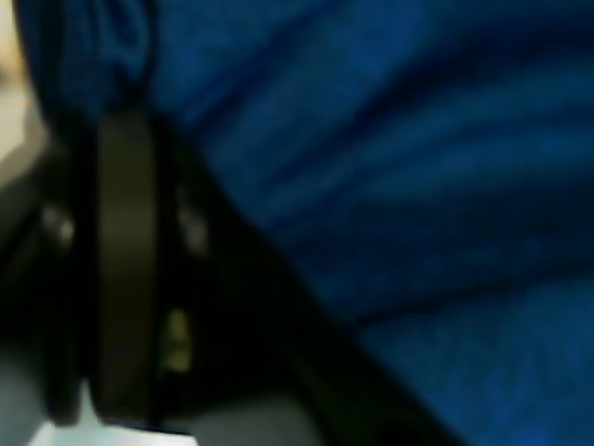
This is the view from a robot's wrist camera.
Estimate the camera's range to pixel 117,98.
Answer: That's 4.4 inches.
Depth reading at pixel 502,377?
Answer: It's 5.1 inches away.
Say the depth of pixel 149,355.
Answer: Depth: 3.9 inches.
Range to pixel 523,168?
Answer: Pixel 523,168 sits about 5.1 inches away.
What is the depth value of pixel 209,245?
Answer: That's 3.5 inches.
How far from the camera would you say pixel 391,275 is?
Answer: That's 5.0 inches.
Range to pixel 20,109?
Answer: It's 4.8 inches away.
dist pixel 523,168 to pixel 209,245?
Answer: Close to 2.4 inches.
